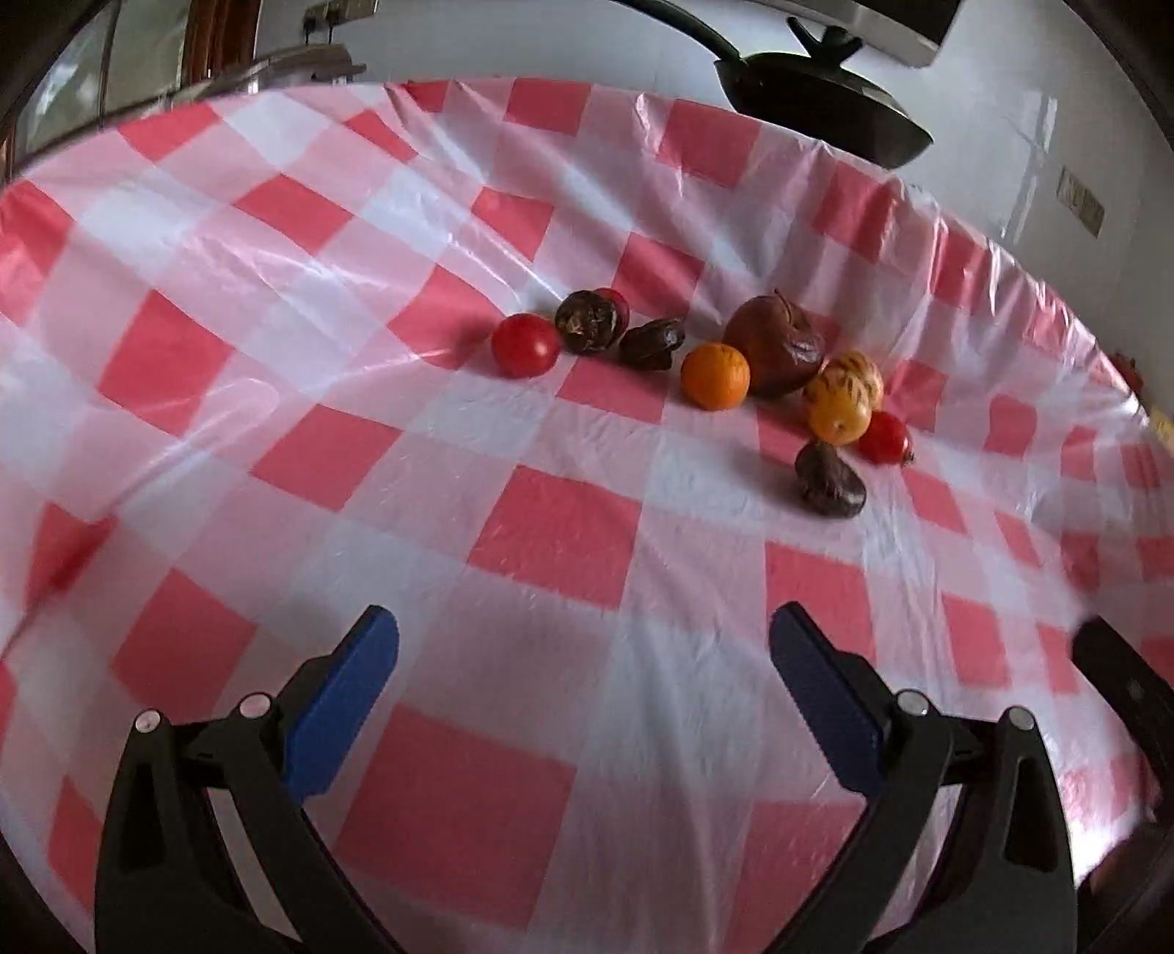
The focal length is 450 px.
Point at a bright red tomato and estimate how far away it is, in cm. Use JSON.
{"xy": [525, 346], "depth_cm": 22.5}
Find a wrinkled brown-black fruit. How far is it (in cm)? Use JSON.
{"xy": [830, 481], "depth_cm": 19.0}
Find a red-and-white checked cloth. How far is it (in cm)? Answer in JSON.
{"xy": [558, 529], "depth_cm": 17.5}
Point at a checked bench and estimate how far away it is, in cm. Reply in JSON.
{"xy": [514, 529], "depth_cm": 17.0}
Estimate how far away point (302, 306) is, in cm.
17.1
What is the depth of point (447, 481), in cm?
18.2
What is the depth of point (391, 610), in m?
0.138
